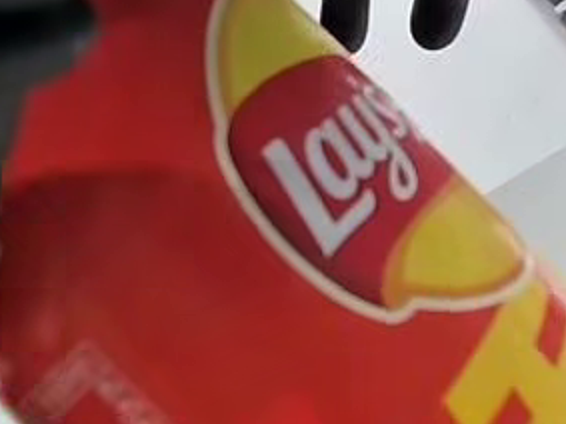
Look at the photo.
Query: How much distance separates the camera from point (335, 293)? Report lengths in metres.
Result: About 0.072 metres.
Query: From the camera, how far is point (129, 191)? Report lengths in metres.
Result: The camera is 0.071 metres from point (129, 191).
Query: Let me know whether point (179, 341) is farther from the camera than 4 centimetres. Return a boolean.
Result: True
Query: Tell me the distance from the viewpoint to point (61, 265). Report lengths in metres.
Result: The camera is 0.071 metres from point (61, 265).
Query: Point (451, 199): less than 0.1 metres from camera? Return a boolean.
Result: True
